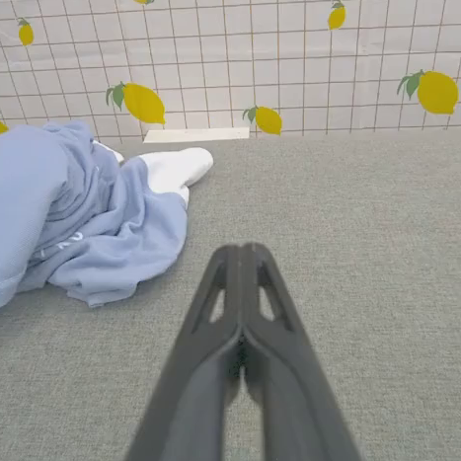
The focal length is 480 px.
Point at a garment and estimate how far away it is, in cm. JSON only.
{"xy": [26, 223], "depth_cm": 26.8}
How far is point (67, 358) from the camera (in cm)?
27.4
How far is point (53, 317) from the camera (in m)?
0.300
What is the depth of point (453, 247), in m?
0.318
